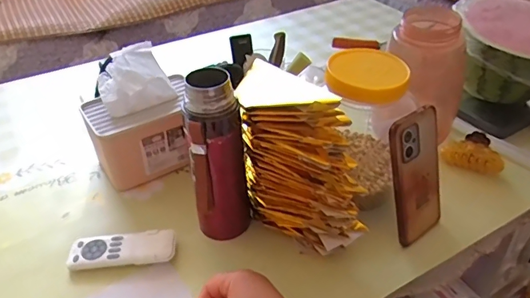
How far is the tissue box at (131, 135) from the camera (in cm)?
64.5
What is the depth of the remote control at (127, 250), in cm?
53.4
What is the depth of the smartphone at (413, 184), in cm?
52.0
